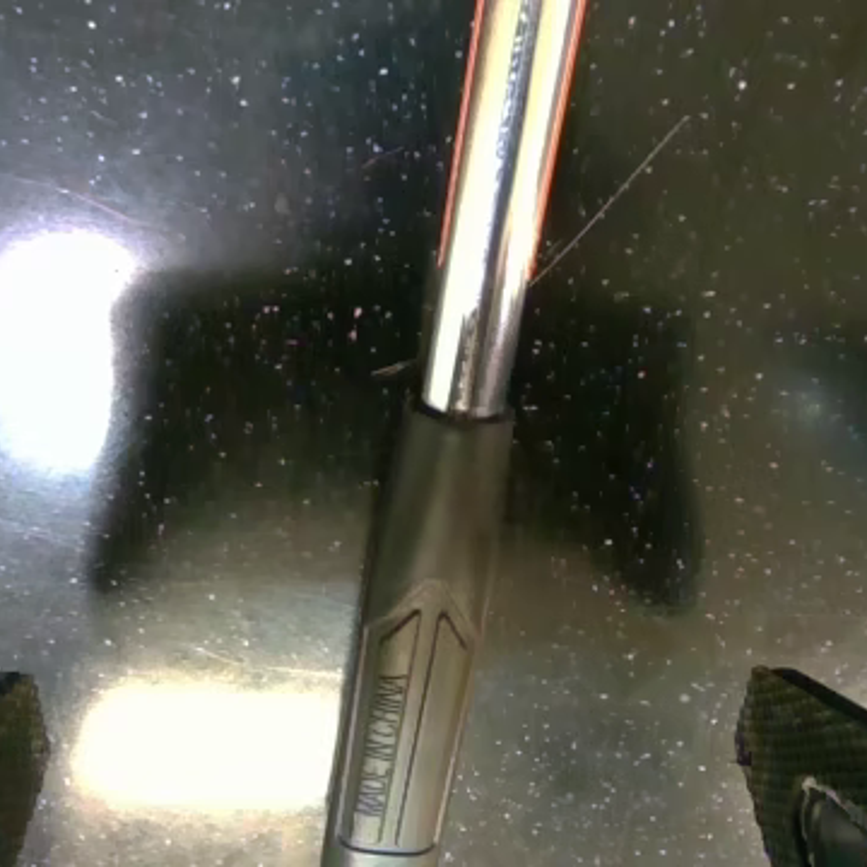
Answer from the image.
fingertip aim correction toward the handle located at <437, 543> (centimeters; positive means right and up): (0, 2)
